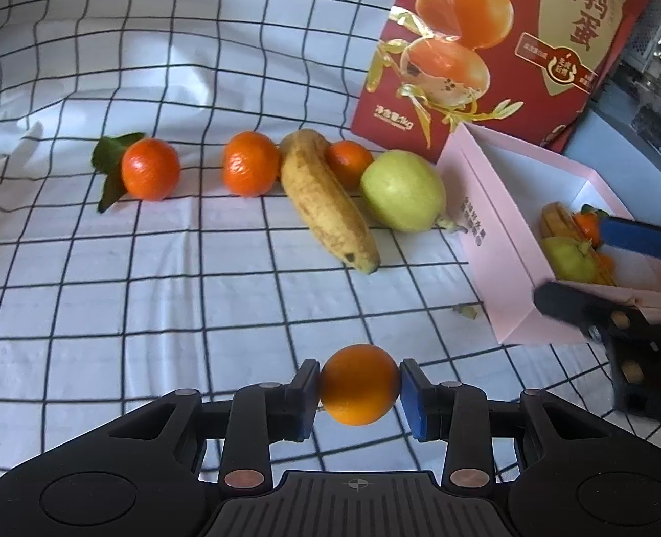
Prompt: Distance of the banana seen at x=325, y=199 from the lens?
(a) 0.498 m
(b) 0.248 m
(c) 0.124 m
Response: (b) 0.248 m

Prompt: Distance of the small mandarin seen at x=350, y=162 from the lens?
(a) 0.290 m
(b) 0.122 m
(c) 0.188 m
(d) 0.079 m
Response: (a) 0.290 m

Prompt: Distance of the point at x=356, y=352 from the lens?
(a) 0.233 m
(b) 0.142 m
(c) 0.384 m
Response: (b) 0.142 m

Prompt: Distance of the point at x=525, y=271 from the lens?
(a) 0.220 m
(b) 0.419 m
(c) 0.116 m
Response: (a) 0.220 m

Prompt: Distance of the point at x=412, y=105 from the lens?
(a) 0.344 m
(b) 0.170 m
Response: (a) 0.344 m

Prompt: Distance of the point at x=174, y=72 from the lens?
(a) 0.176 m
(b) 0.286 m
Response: (b) 0.286 m

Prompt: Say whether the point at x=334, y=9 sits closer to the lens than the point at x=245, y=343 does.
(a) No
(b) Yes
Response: (a) No

